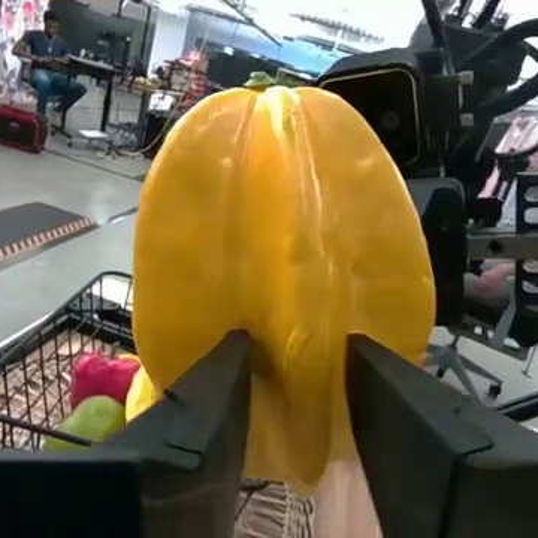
| fingertip-to-yellow pepper at 280,253 lateral offset | Left by 0.006 metres. |
| gripper-frame offset to the green pear at 94,420 | Left by 0.153 metres; down by 0.203 metres; forward by 0.246 metres. |
| the yellow pepper at 280,253 vertical misalignment, end effector frame | Up by 0.026 metres. |
